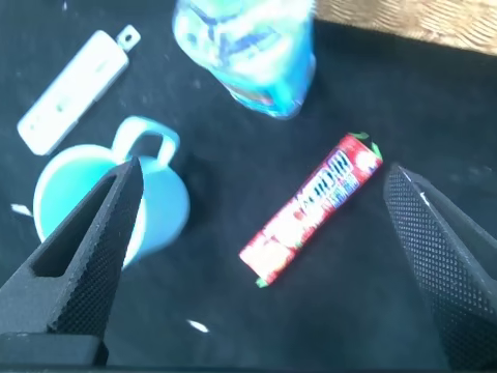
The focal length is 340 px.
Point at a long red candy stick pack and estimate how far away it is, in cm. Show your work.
Position in the image: (347, 169)
Endpoints: (254, 271), (365, 147)
Apparent size = sqrt((365 - 254)**2 + (271 - 147)**2) = 166 px
Real size ~ 12.5 cm
Depth = focal length * real size / apparent size = 340 * 12.5 / 166 = 25.6 cm
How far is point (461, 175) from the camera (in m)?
0.240
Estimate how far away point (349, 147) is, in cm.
24.2
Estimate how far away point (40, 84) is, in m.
0.324
